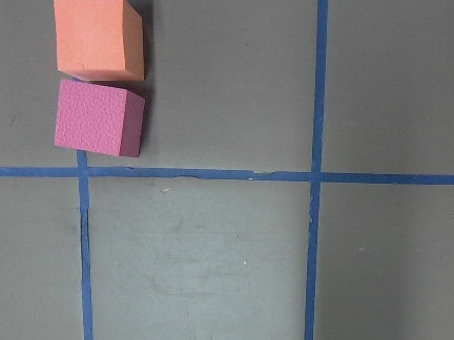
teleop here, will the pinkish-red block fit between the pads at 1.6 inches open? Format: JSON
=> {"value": false}
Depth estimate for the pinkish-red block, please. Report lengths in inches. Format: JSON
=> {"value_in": 17.2}
